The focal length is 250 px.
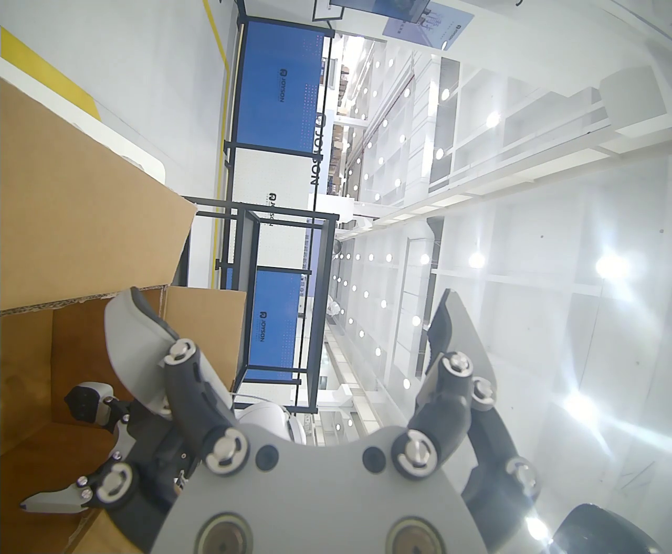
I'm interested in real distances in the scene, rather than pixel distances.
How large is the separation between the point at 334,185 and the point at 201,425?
22.090ft

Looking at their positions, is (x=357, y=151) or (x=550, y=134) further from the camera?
(x=357, y=151)

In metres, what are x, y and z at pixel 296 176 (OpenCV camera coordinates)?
(-0.293, -1.275, 3.028)

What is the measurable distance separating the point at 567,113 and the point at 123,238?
4.903 meters

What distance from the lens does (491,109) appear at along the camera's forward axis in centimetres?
363.8

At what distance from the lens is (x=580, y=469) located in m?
2.733

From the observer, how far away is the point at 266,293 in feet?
10.184

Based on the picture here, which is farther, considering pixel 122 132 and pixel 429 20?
pixel 429 20

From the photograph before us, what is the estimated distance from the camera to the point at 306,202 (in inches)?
122.39

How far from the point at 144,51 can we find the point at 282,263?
2.167 m

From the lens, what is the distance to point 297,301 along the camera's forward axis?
3187 mm

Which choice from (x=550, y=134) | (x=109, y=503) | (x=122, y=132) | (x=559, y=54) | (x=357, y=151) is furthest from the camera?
(x=357, y=151)

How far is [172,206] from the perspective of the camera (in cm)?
28.3

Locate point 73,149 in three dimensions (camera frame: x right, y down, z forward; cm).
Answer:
(-15.2, -8.1, 14.2)

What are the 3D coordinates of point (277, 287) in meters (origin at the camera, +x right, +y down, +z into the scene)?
(-0.532, 0.073, 3.114)

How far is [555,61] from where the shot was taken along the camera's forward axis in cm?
239.5

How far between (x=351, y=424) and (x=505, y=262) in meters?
4.481

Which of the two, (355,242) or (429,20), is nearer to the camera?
(429,20)

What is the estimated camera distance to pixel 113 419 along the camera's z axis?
0.278 m

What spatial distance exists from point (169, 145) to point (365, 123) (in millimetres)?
5494

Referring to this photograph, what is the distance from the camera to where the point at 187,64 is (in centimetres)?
175.1

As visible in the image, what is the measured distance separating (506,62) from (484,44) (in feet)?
1.263

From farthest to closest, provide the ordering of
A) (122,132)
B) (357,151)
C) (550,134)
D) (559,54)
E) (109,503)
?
(357,151) → (550,134) → (559,54) → (122,132) → (109,503)
